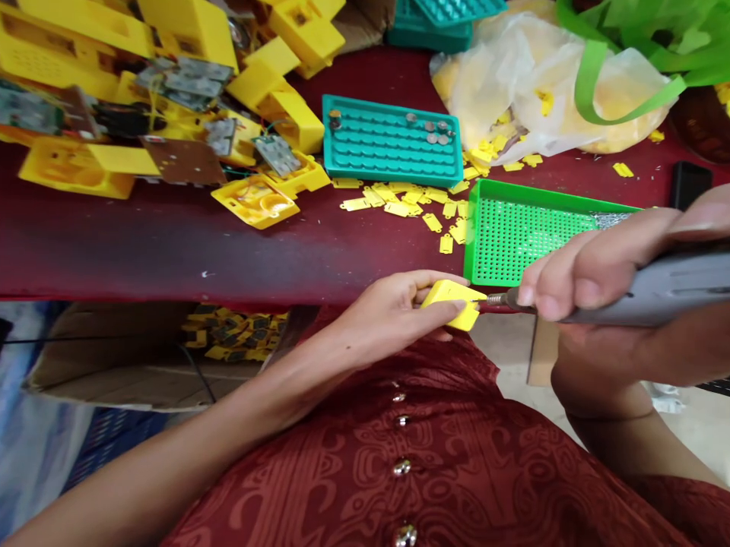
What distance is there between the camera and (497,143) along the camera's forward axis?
0.27 m

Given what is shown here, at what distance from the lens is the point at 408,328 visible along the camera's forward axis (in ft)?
0.48

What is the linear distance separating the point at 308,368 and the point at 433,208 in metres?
0.22

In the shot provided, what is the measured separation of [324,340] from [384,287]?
56mm

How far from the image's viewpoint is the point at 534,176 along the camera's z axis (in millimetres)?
266

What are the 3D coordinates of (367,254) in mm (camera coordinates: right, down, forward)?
(5, -25, 262)

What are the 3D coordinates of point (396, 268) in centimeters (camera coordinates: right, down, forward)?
(3.3, -0.7, 25.7)

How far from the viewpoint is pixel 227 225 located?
0.27m

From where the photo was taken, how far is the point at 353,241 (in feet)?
0.87

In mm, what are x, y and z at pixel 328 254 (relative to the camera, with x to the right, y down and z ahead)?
(-31, -25, 264)

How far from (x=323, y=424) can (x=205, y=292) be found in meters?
0.18

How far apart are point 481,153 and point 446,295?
22.4cm

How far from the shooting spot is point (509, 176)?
26.7 centimetres

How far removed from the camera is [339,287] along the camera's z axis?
10.16 inches

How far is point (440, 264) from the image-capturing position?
0.838 ft

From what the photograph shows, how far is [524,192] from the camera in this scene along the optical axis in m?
0.22

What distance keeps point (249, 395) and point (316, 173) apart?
0.22m
